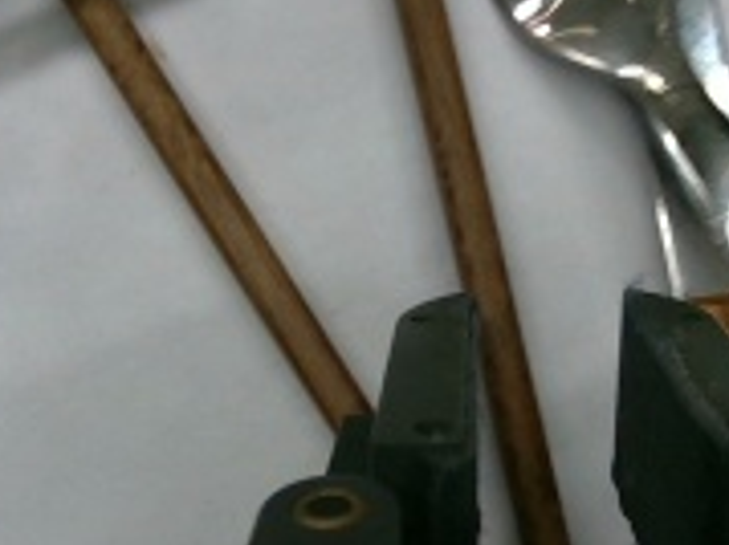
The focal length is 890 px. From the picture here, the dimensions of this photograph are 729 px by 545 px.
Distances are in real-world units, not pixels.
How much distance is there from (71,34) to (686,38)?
3.53 inches

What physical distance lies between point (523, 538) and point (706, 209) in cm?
5.1

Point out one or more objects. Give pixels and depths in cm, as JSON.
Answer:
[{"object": "chopsticks", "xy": [470, 205], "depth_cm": 12.5}]

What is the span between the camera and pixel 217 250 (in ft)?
0.42

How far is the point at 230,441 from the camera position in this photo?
0.401 feet

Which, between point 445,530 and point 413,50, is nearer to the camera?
point 445,530

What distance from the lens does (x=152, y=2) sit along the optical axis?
0.445 feet

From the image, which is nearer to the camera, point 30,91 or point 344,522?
point 344,522

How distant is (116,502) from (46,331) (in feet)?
0.08

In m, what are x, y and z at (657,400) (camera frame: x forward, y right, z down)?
(0.081, 0.028, 0.012)

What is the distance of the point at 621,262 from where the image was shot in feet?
0.40

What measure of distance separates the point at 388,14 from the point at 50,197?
0.180ft

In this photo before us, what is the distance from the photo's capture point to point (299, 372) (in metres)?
0.12

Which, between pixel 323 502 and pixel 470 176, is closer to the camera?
pixel 323 502

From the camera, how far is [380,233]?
0.13 m

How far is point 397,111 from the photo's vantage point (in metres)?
0.13

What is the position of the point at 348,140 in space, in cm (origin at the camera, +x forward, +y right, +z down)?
(12.9, -0.2, -1.9)

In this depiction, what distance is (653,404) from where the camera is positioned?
0.08 m
